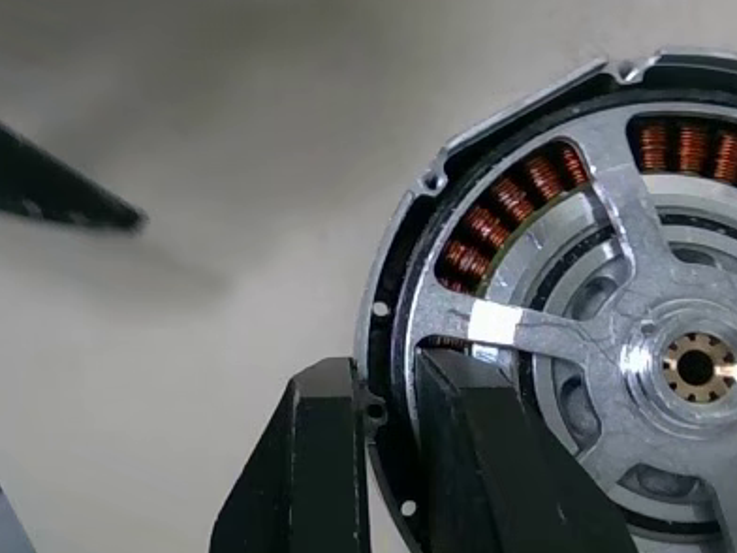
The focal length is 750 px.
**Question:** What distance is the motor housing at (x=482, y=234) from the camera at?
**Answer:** Maybe 10.7 centimetres.

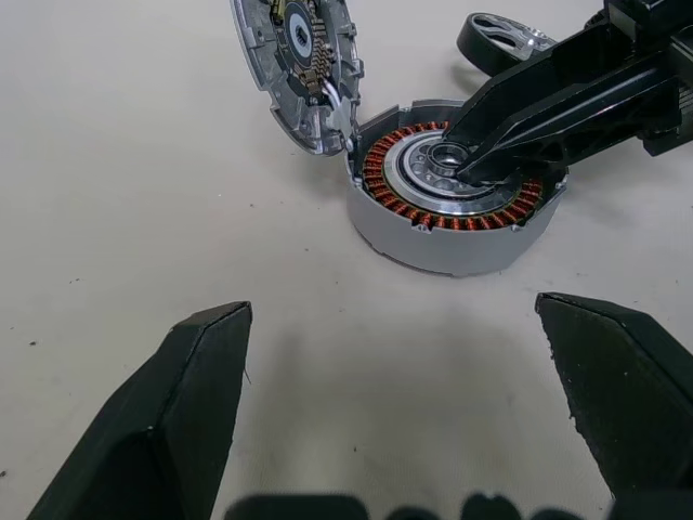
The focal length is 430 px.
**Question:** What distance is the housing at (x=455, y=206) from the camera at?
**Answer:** Maybe 15.4 centimetres.

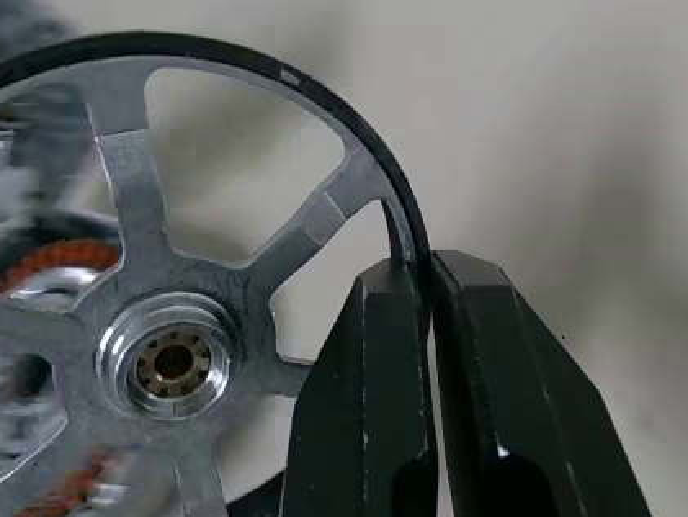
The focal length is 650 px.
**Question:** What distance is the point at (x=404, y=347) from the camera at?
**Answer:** Maybe 7.3 centimetres.

